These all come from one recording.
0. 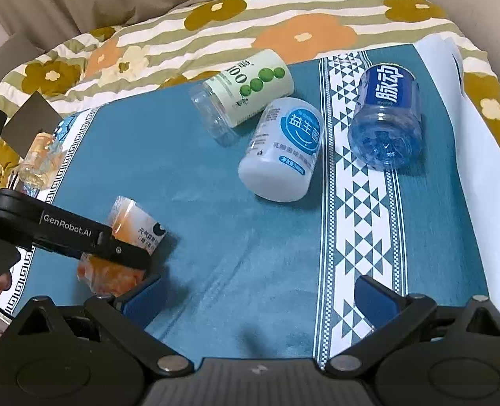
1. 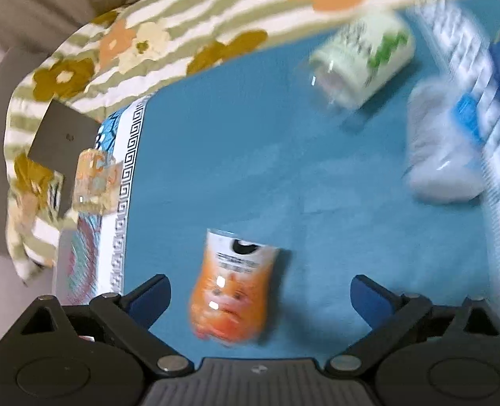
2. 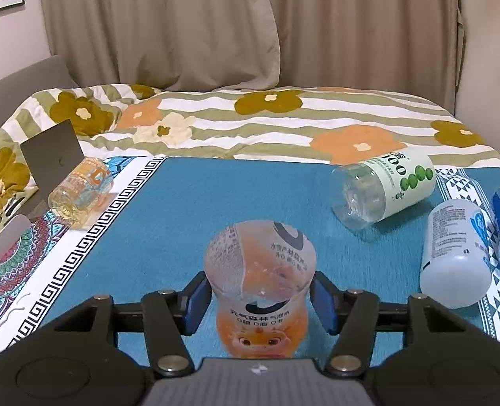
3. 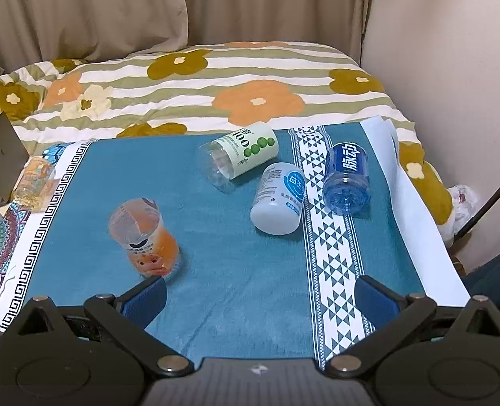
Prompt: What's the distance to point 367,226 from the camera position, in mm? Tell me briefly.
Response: Point 367,226 is at a depth of 376 mm.

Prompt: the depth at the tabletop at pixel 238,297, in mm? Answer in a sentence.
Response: The tabletop at pixel 238,297 is at a depth of 321 mm.

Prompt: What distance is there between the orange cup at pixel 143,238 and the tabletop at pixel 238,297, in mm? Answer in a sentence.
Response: Between the orange cup at pixel 143,238 and the tabletop at pixel 238,297, the distance is 126 mm.

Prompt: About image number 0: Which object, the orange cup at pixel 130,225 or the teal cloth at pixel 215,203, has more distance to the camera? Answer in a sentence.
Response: Between the teal cloth at pixel 215,203 and the orange cup at pixel 130,225, the one that lies farther from the camera is the teal cloth.

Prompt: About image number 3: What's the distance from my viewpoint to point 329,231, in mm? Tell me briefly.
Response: Point 329,231 sits 375 mm from the camera.

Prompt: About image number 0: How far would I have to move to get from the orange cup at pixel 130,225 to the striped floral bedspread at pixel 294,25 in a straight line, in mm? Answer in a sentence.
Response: The distance from the orange cup at pixel 130,225 to the striped floral bedspread at pixel 294,25 is 784 mm.

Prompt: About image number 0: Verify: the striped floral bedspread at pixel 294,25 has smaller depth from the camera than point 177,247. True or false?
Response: false

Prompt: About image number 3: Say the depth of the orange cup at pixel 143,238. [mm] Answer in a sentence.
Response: As far as I can tell, the orange cup at pixel 143,238 is 272 mm from the camera.

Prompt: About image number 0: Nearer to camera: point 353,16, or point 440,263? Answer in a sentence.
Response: Measured from the camera, the closer of point 353,16 and point 440,263 is point 440,263.

